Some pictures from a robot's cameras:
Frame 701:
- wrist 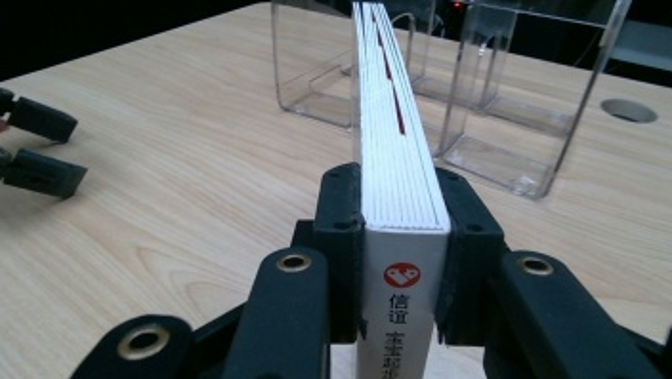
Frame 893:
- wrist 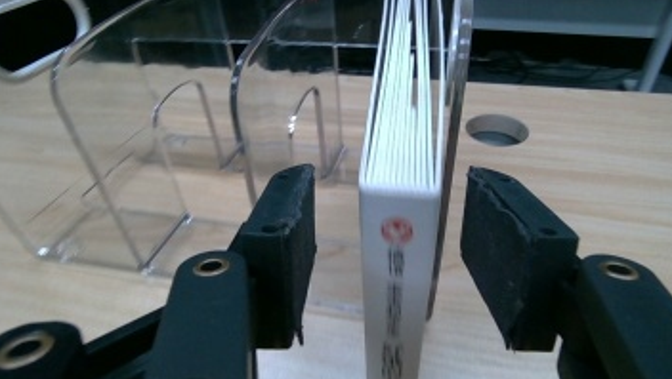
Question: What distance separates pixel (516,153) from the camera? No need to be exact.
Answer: approx. 30cm

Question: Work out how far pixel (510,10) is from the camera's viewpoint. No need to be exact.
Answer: approx. 154cm

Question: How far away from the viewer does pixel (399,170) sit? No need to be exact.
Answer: approx. 8cm

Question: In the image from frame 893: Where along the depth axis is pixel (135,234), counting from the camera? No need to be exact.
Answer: approx. 23cm

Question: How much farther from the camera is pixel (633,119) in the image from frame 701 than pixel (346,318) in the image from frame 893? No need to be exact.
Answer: 16cm

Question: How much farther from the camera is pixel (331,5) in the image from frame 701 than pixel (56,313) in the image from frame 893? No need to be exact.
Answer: 16cm

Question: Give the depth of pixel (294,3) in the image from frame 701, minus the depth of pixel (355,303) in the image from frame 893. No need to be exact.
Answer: 13cm

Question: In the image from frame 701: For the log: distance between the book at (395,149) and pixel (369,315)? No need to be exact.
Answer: approx. 4cm

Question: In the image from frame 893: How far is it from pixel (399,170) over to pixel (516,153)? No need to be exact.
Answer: approx. 26cm

